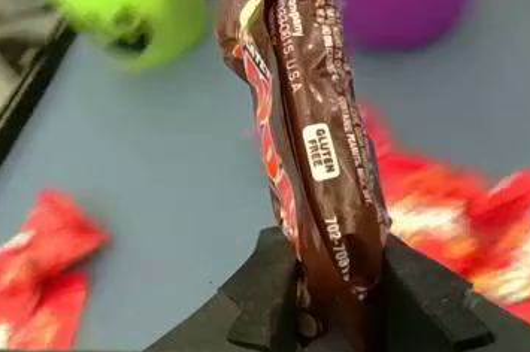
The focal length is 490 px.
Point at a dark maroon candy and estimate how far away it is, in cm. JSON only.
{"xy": [306, 157], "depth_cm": 8.8}
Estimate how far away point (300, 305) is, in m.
0.087
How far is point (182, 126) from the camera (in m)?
0.390
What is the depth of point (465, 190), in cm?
26.5
